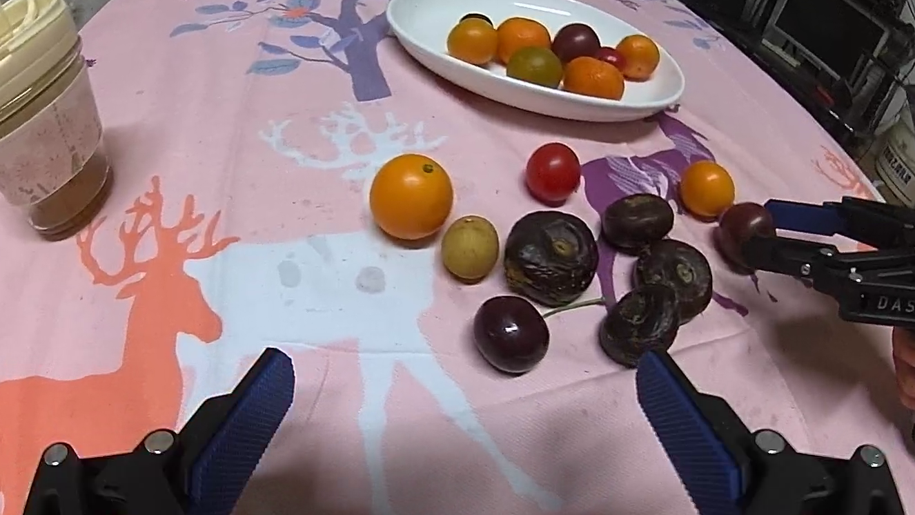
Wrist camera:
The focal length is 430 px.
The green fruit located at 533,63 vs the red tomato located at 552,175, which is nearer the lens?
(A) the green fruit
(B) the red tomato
B
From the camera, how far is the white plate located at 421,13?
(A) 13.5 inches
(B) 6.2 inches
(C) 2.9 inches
A
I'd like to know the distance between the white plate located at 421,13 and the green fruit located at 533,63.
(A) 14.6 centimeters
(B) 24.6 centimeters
A
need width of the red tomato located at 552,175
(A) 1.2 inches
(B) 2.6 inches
A
